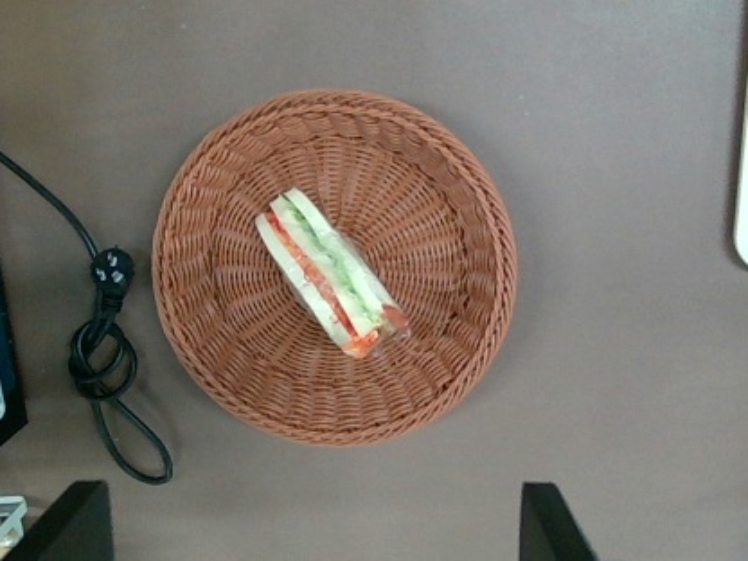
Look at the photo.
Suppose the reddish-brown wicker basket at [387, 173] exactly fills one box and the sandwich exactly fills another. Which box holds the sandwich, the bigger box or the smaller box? The smaller box
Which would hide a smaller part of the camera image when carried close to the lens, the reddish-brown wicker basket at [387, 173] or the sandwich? The sandwich
